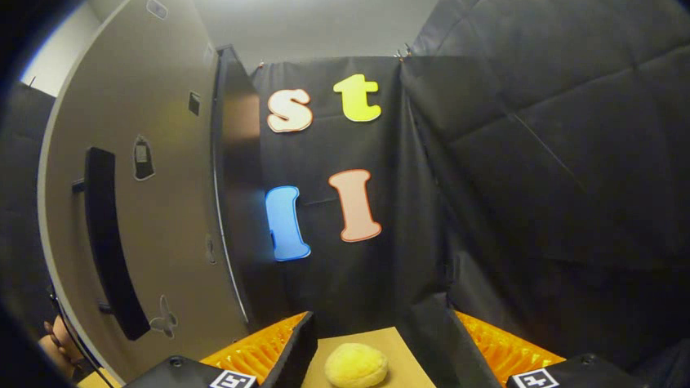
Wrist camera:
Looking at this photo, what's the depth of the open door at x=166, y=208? 27.5 cm
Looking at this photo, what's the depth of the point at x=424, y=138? 97.3 cm
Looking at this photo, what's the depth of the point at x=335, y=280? 92.6 cm
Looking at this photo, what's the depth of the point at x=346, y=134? 102.9 cm
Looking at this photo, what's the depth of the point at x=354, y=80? 107.5 cm
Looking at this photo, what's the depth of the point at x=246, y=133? 59.6 cm
